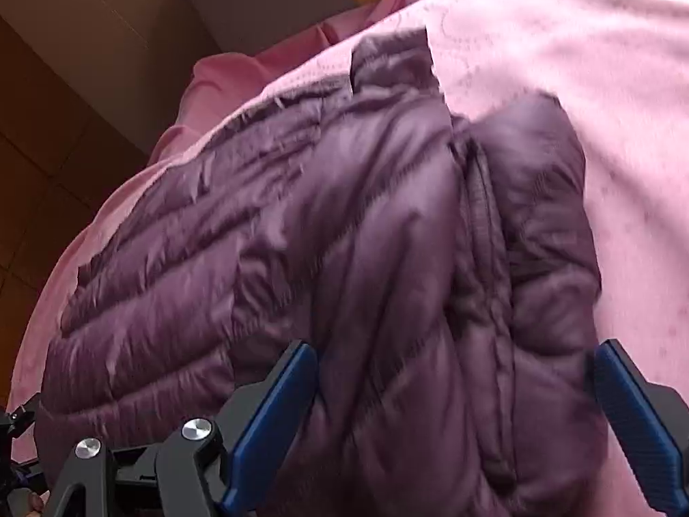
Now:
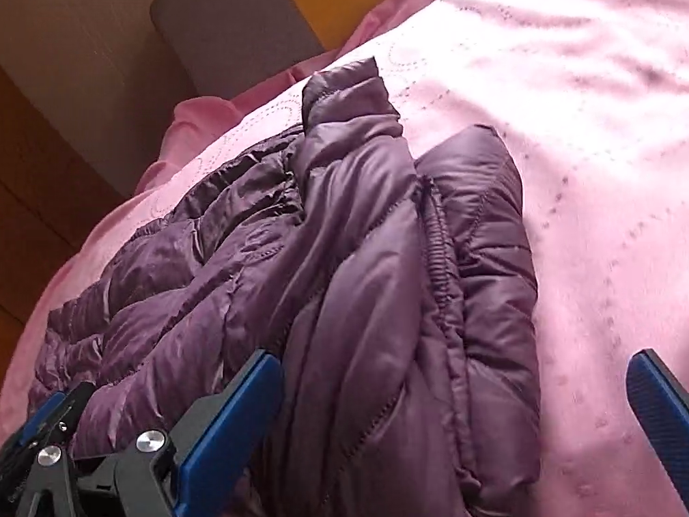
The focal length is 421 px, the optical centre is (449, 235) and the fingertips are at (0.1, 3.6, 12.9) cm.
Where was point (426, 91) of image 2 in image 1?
[495, 84]
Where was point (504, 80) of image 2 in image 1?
[602, 84]
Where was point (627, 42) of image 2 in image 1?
out of view
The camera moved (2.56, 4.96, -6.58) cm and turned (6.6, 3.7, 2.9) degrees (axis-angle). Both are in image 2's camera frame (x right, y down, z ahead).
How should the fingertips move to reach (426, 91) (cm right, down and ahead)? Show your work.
Match in image 1: (495, 84)
Lens distortion: small
With the camera's turn undone = (495, 84) rotated by (-6.6, -3.7, -2.9) degrees = (460, 136)
Parallax in y = 136 - 91 = 45 px
Pixels from centre = 136 - 235 = -99 px
Depth = (focal length × move down - pixels from centre × move ahead) / parallax = (421 × 4.96 - (-99) × (-6.58)) / 45 = (2088.16 - 651.42) / 45 = 1436.74 / 45 = 31.9 cm
Right of the camera ≈ -1.9 cm
Down from the camera ≈ -11.5 cm
Offset = (right, down, depth) - fingertips = (-1.9, -11.5, 31.9) - (0.1, 3.6, 12.9) = (-2.0, -15.1, 19.0) cm
Between the fingers? no
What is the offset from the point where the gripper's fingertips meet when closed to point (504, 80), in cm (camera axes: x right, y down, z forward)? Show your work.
Match in image 1: (602, 84)
Lens distortion: too large to triangulate
Depth by eye ≈ 28.8 cm
Right of the camera ≈ 4.0 cm
Down from the camera ≈ -11.2 cm
Offset = (right, down, depth) - fingertips = (4.0, -11.2, 28.8) - (0.1, 3.6, 12.9) = (3.9, -14.8, 15.9) cm
Between the fingers? no
